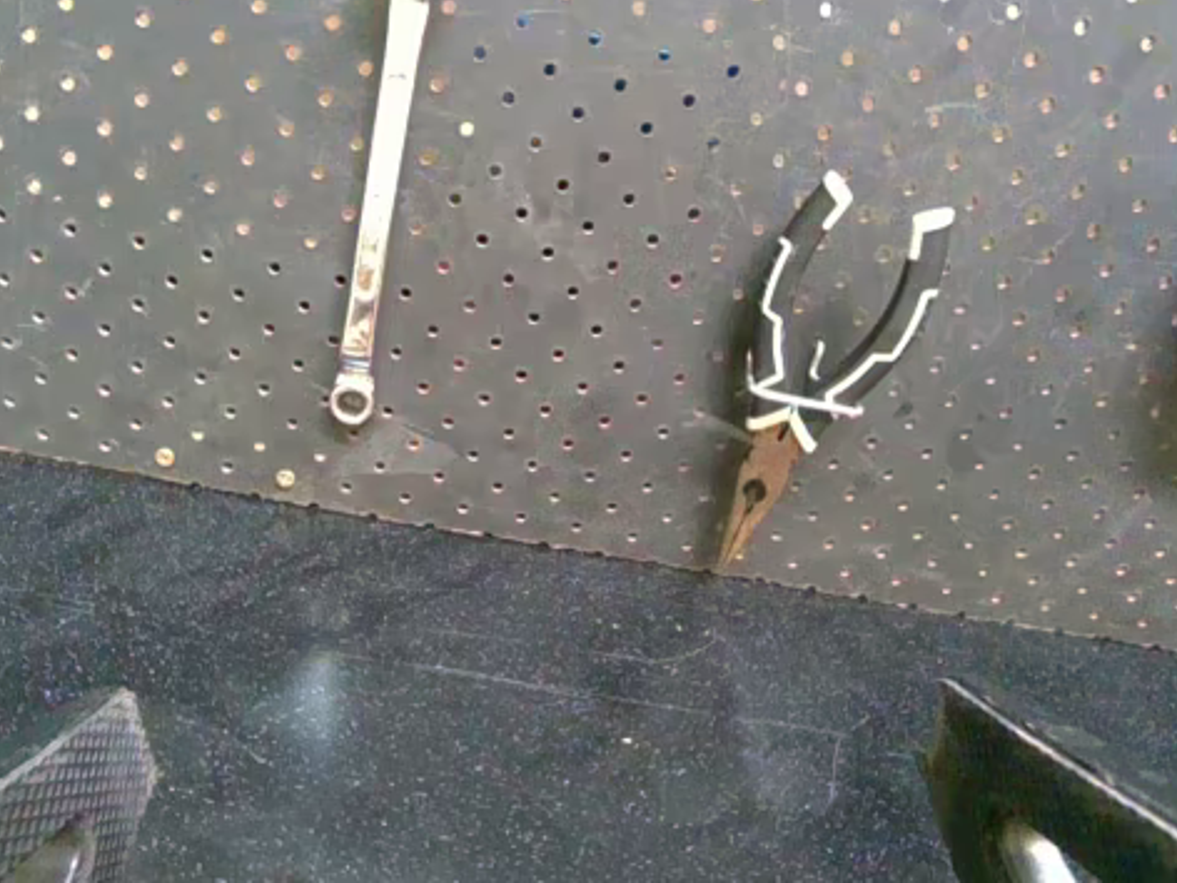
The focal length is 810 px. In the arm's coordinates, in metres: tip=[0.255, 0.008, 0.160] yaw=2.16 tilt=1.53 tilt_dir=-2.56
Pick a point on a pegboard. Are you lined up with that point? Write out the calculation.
Pegboard: pixel (48, 163)
Spot straight below the gripper: below the image
Gap right in the image ≈ -0.189 m
Gap up in the image ≈ 0.230 m
Image right, in the arm's axes = (cos(yaw), sin(yaw)) = (cos(2.16), sin(2.16)) = (-0.556, 0.831)
Image up, in the arm's axes = (-sin(yaw), cos(yaw)) = (-0.831, -0.556)
Move = gap right × image right + gap up × image up = -0.189 × (-0.556, 0.831) + 0.230 × (-0.831, -0.556) = (-0.086, -0.285) m
New position = tip + move = (0.255, 0.008) + (-0.086, -0.285) = (0.169, -0.277) m
Distance to move = √((-0.086)² + (-0.285)²) = 0.298 m
Lined up (within 0.02 m)? 0.298 ≥ 0.02, so no
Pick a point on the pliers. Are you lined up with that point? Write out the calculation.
Pliers: pixel (809, 397)
Spot straight below the gripper: below the image
Gap right in the image ≈ 0.113 m
Gap up in the image ≈ 0.227 m
Image right, in the arm's axes = (cos(yaw), sin(yaw)) = (cos(2.16), sin(2.16)) = (-0.556, 0.831)
Image up, in the arm's axes = (-sin(yaw), cos(yaw)) = (-0.831, -0.556)
Move = gap right × image right + gap up × image up = 0.113 × (-0.556, 0.831) + 0.227 × (-0.831, -0.556) = (-0.251, -0.032) m
New position = tip + move = (0.255, 0.008) + (-0.251, -0.032) = (0.004, -0.024) m
Distance to move = √((-0.251)² + (-0.032)²) = 0.253 m
Lined up (within 0.02 m)? 0.253 ≥ 0.02, so no
